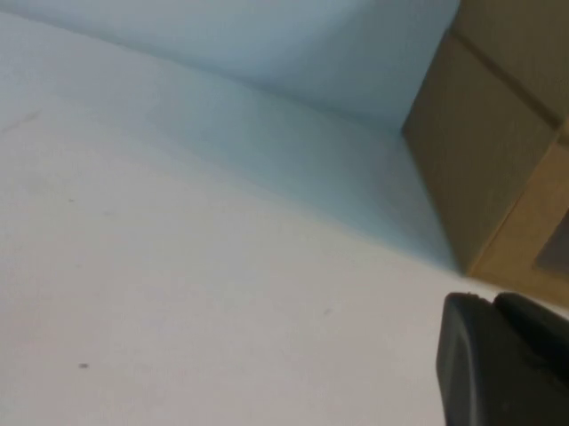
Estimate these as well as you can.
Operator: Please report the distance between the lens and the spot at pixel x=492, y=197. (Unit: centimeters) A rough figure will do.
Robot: 41 cm
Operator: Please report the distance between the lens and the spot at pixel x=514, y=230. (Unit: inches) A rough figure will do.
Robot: 15 in
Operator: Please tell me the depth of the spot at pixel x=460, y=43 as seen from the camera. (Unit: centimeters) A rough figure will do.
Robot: 55 cm
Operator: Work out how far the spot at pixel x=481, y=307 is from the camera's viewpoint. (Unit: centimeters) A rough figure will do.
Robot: 11 cm
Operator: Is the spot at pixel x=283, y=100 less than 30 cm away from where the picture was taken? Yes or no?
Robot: no
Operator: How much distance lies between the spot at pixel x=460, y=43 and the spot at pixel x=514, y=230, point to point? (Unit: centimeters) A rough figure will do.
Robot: 25 cm
